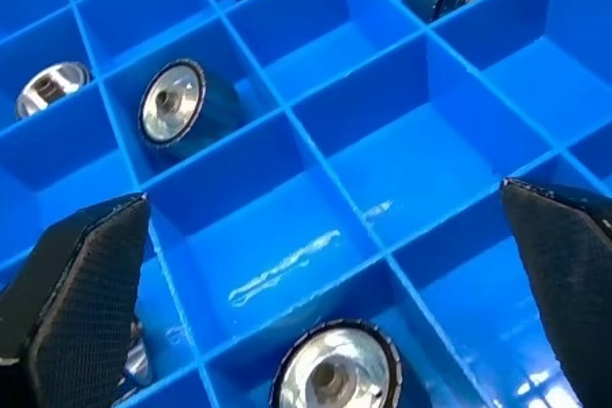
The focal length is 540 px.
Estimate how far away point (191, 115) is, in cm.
19.2
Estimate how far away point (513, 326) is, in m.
0.148
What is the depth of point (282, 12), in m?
0.217
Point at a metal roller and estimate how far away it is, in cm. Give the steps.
Pixel: (344, 396)
Edges: (273, 387), (423, 387)
Span in the image = 423 - 273 = 150 px
Actual span ≈ 3.7 cm
Depth = focal length × actual span / span in the image = 540 × 3.7 / 150 = 13.3 cm
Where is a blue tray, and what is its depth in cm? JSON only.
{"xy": [349, 205], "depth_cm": 14.5}
